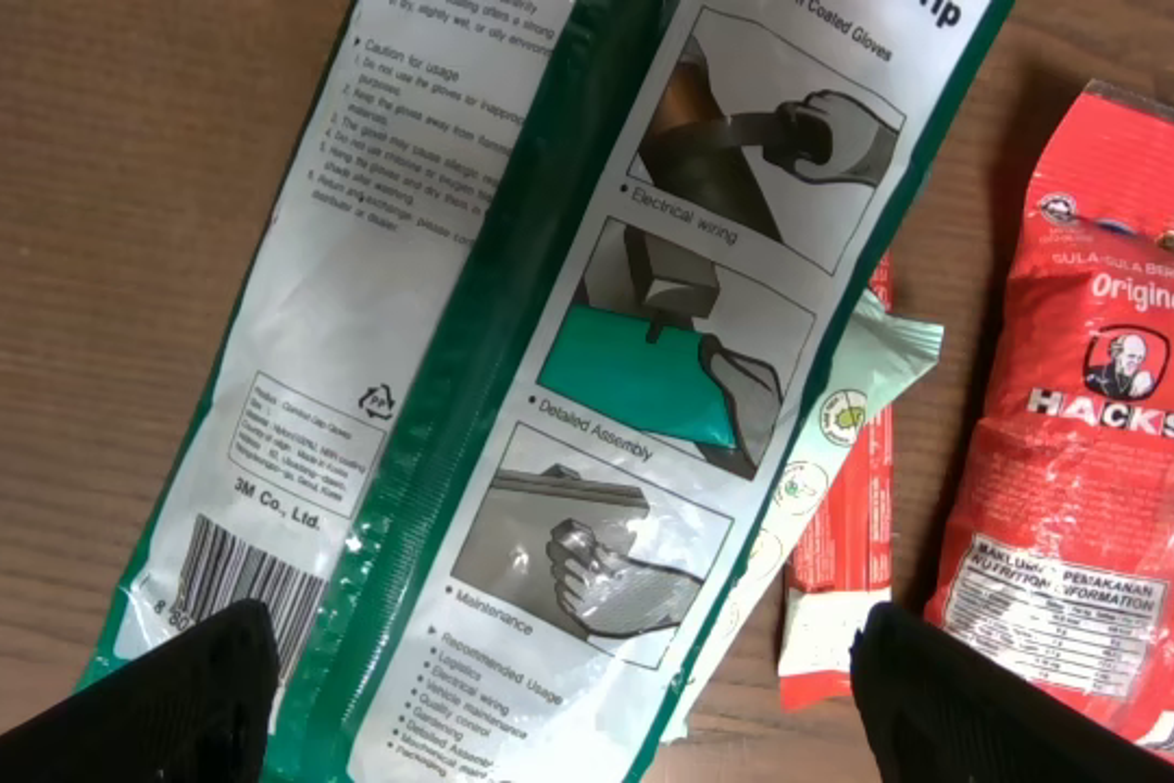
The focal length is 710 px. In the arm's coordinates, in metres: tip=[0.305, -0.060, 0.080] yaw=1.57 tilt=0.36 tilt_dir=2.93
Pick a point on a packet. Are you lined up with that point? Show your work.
Packet: at (577, 392)
Spot straight below the gripper: (533, 521)
Offset right in the image ~ 0.009 m
Offset up in the image ~ 0.028 m
Image right, in the arm's axes = (cos(yaw), sin(yaw)) = (cos(1.57), sin(1.57)) = (0.001, 1.000)
Image up, in the arm's axes = (-sin(yaw), cos(yaw)) = (-1.000, 0.001)
Move = offset right * image right + offset up * image up = 0.009 * (0.001, 1.000) + 0.028 * (-1.000, 0.001) = (-0.028, 0.009) m
New position = tip + move = (0.305, -0.060) + (-0.028, 0.009) = (0.277, -0.051) m
Length of the move = sqrt((-0.028)**2 + 0.009**2) = 0.029 m
Lined up (within 0.02 m)? 0.029 >= 0.02, so no
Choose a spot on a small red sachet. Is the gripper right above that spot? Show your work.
Small red sachet: at (838, 588)
Spot straight below the gripper: (533, 521)
Offset right in the image ~ 0.080 m
Offset up in the image ~ -0.026 m
Image right, in the arm's axes = (cos(yaw), sin(yaw)) = (cos(1.57), sin(1.57)) = (0.001, 1.000)
Image up, in the arm's axes = (-sin(yaw), cos(yaw)) = (-1.000, 0.001)
Move = offset right * image right + offset up * image up = 0.080 * (0.001, 1.000) + (-0.026) * (-1.000, 0.001) = (0.026, 0.080) m
New position = tip + move = (0.305, -0.060) + (0.026, 0.080) = (0.331, 0.020) m
Length of the move = sqrt(0.026**2 + 0.080**2) = 0.084 m
Lined up (within 0.02 m)? 0.084 >= 0.02, so no
